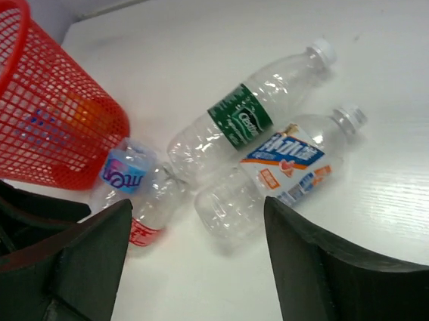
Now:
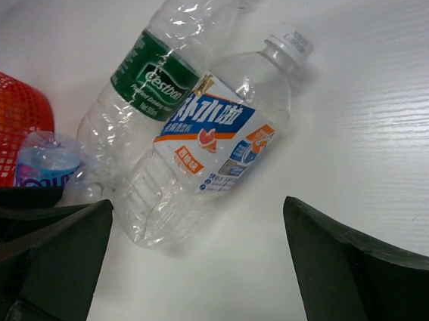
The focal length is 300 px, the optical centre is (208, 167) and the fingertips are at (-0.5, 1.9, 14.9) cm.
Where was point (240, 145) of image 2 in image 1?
[308, 176]
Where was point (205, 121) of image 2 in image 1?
[287, 154]
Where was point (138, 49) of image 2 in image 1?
[237, 96]
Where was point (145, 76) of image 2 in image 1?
[239, 115]
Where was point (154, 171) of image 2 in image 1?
[238, 183]
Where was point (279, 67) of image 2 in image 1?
[342, 129]
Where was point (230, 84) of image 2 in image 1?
[309, 133]
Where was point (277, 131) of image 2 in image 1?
[332, 172]
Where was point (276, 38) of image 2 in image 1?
[343, 109]
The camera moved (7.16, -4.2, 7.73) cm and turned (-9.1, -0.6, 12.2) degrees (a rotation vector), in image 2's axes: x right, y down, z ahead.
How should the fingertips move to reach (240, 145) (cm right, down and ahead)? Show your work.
In image 1: (308, 176)
Lens distortion: small
Corrected for the turn = (308, 176) rotated by (9.1, 0.6, -12.2) degrees = (307, 106)
Shift in x = 307 − 240 = 67 px
Pixels from centre = 307 − 208 = 99 px
Depth = (focal length × move right − pixels from centre × move ahead) / shift = (300 × 7.16 − 99 × 7.73) / 67 = (2148 − 765.27) / 67 = 1382.73 / 67 = 20.6 cm
Right of the camera = (x − centre x) × depth / focal length = (240 − 208) × 20.6 / 300 = 2.2 cm
Down from the camera = (y − centre y) × depth / focal length = (145 − 167) × 20.6 / 300 = -1.5 cm
From the fingertips = (right, down, depth) − fingertips = (2.2, -1.5, 20.6) − (-0.5, 1.9, 14.9) = (2.7, -3.4, 5.7) cm
Would closing now pinch that exact spot? no
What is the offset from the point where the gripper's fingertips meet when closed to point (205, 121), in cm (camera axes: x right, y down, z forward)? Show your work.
In image 1: (287, 154)
Lens distortion: small
Corrected for the turn = (287, 154) rotated by (9.1, 0.6, -12.2) degrees = (283, 88)
Shift in x = 283 − 205 = 78 px
Pixels from centre = 283 − 208 = 75 px
Depth = (focal length × move right − pixels from centre × move ahead) / shift = (300 × 7.16 − 75 × 7.73) / 78 = (2148 − 579.75) / 78 = 1568.25 / 78 = 20.1 cm
Right of the camera = (x − centre x) × depth / focal length = (205 − 208) × 20.1 / 300 = -0.2 cm
Down from the camera = (y − centre y) × depth / focal length = (121 − 167) × 20.1 / 300 = -3.1 cm
From the fingertips = (right, down, depth) − fingertips = (-0.2, -3.1, 20.1) − (-0.5, 1.9, 14.9) = (0.3, -5.0, 5.2) cm
Would closing now pinch that exact spot? no
